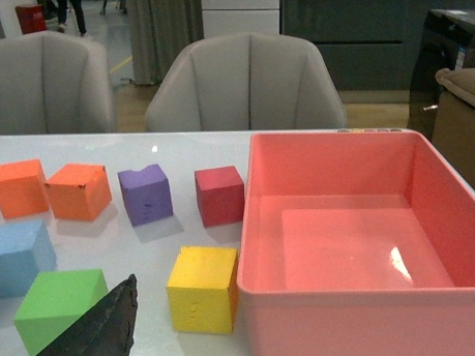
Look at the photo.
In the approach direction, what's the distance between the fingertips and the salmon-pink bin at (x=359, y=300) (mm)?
around 158 millimetres
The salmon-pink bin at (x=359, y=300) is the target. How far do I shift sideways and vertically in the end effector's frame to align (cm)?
right 7.1 centimetres, down 16.3 centimetres
